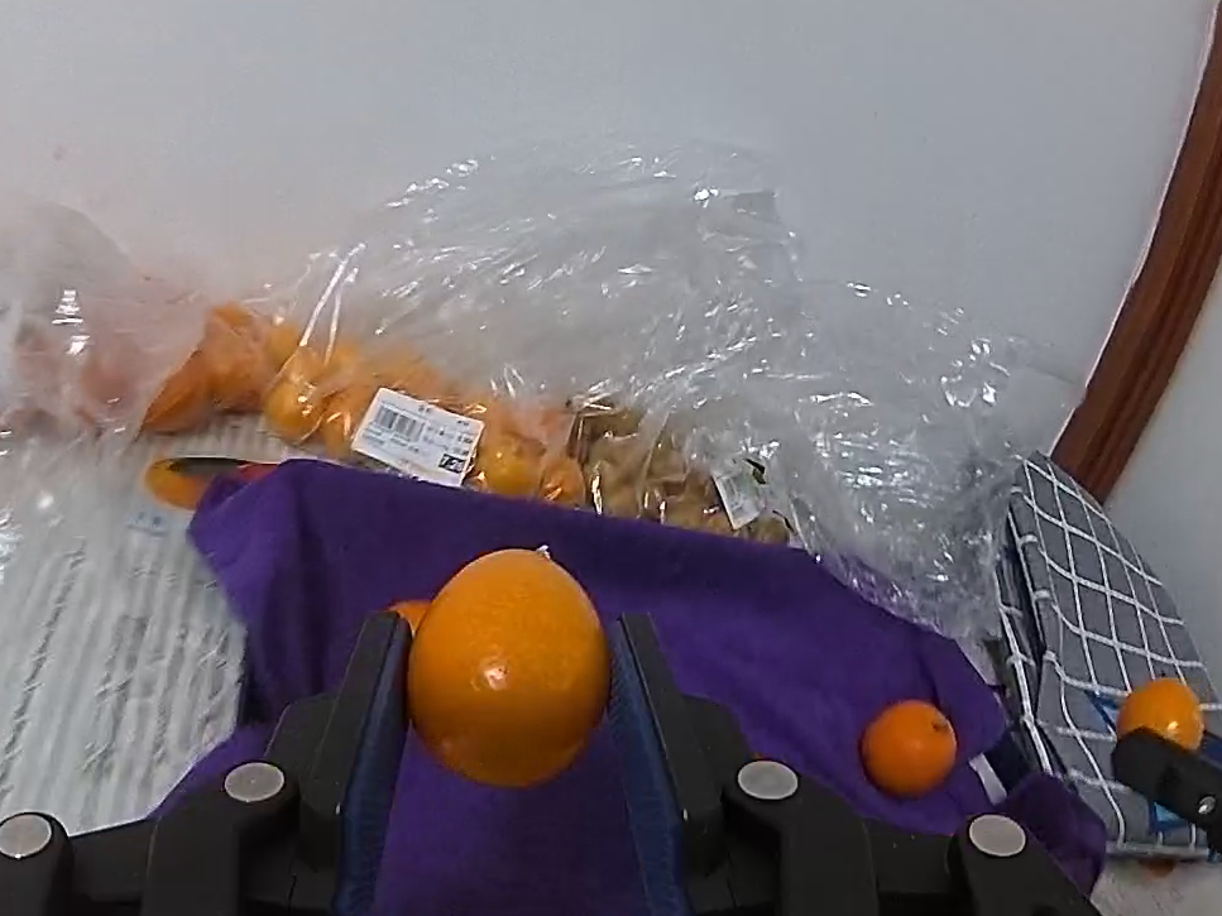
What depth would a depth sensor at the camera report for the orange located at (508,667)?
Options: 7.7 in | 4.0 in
4.0 in
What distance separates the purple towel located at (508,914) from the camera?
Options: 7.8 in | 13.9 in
7.8 in
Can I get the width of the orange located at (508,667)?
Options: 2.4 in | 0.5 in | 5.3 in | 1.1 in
1.1 in
